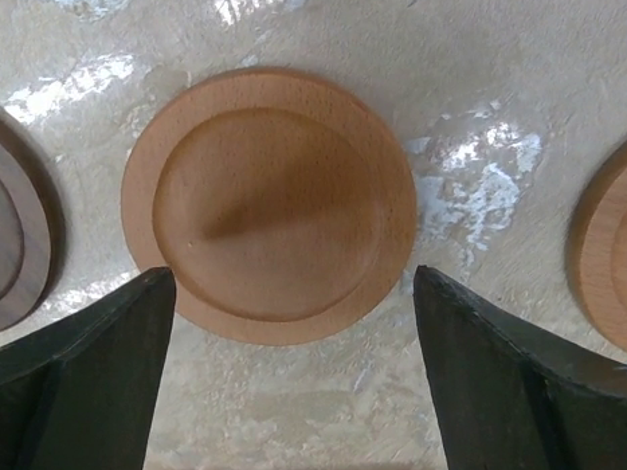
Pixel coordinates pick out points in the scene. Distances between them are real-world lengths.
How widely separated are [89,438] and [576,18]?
0.498 feet

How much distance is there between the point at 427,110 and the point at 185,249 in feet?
0.28

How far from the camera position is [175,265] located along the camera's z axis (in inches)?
6.64

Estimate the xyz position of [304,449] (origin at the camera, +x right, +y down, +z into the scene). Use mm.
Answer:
(-4, 83, 208)

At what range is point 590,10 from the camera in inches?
5.47

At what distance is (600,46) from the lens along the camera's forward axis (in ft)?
0.47

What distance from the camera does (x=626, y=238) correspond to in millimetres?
160

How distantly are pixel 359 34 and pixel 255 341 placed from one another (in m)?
0.10

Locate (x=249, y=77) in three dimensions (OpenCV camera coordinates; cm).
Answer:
(-1.8, -4.3, 14.2)

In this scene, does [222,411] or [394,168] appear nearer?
[394,168]

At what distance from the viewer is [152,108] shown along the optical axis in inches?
6.04

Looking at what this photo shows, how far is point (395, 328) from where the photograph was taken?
0.602 ft

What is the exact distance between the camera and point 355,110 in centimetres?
14.5

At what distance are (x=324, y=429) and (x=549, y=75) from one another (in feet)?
0.48

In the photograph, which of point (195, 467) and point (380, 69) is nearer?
point (380, 69)

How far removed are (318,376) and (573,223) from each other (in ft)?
0.33

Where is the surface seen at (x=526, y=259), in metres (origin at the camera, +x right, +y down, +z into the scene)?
(0.068, 0.008, 0.171)

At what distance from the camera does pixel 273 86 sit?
0.14 meters

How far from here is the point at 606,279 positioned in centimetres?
16.6

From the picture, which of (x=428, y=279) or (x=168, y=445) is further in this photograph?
(x=168, y=445)

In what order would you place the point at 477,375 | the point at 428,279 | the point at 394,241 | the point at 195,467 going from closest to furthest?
the point at 477,375, the point at 428,279, the point at 394,241, the point at 195,467

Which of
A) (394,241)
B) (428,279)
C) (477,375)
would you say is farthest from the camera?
(394,241)
